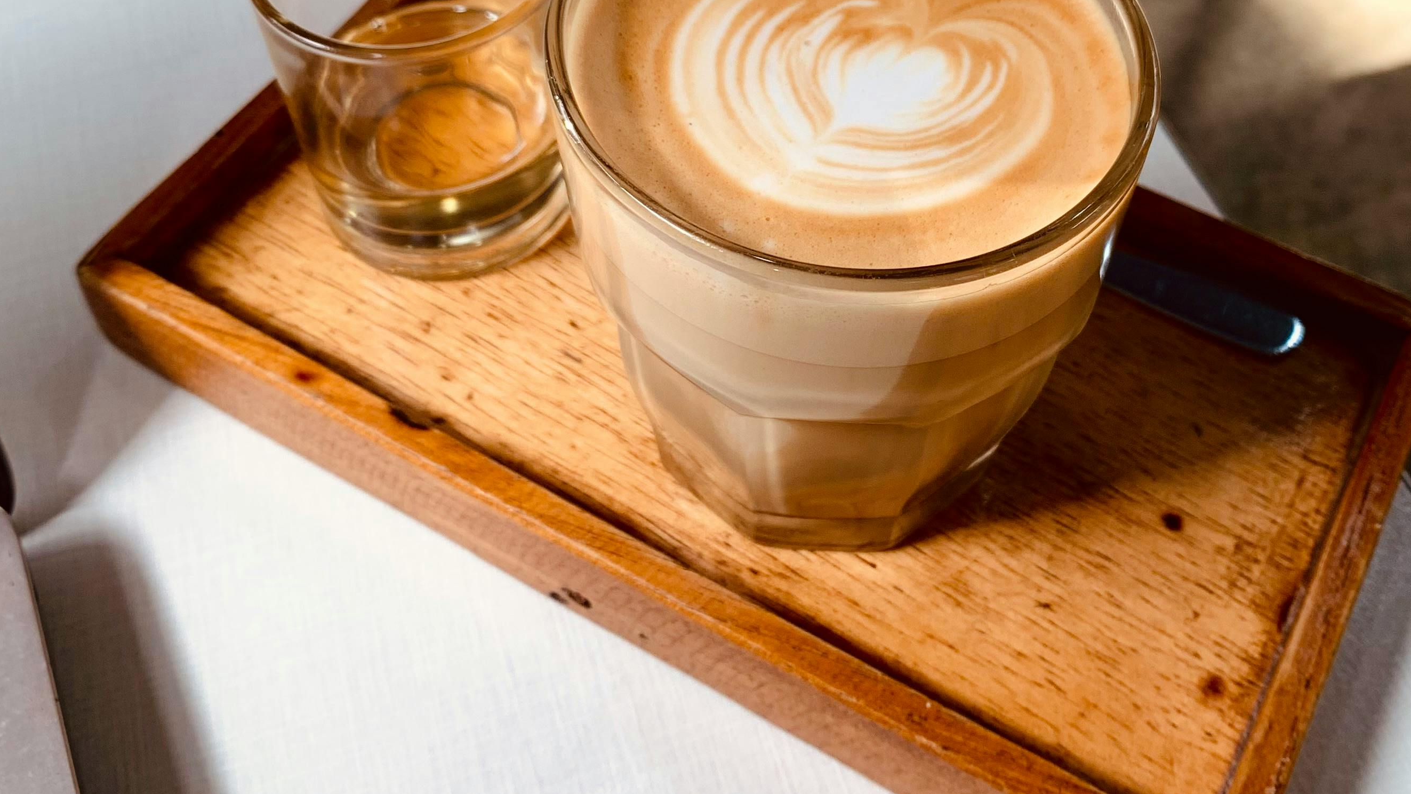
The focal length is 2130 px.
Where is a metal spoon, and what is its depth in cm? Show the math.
Location: (1205, 304)
Edge pixels: (1108, 265), (1299, 342)
Span in pixels = sqrt((1299 - 1108)^2 + (342 - 265)^2) = 206 px
Physical span ≈ 3.6 cm
Depth = focal length * physical span / span in pixels = 2130 * 3.6 / 206 = 37.2 cm
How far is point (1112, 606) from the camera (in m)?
0.335
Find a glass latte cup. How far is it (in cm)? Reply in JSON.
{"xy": [837, 336], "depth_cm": 29.4}
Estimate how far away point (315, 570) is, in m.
0.345
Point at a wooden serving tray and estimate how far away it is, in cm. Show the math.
Location: (908, 657)
Edge pixels: (91, 302), (1328, 646)
Span in pixels = sqrt((1328 - 91)^2 + (646 - 302)^2) = 1284 px
Physical span ≈ 20.7 cm
Depth = focal length * physical span / span in pixels = 2130 * 20.7 / 1284 = 34.3 cm
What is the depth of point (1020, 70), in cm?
32.5
